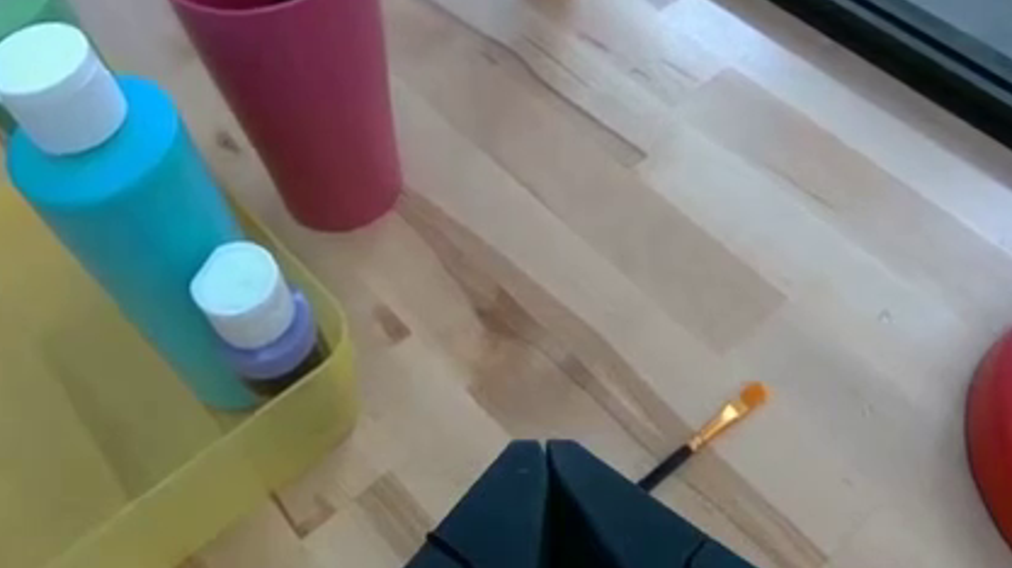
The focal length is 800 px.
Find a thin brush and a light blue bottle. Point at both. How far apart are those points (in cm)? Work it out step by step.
Thin brush: at (755, 396), depth ≈ 31.5 cm
Light blue bottle: at (107, 171), depth ≈ 21.0 cm
Gap in the image plane ≈ 21.9 cm
Depth gap = 31.5 − 21.0 = 10.5 cm
Total distance = √(gap in the image plane² + depth gap²) = √(21.9² + 10.5²) = 24.3 cm
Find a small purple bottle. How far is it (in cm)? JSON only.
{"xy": [258, 314], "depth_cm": 23.3}
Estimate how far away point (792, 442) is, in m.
0.305
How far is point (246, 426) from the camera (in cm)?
25.2
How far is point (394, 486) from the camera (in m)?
0.309
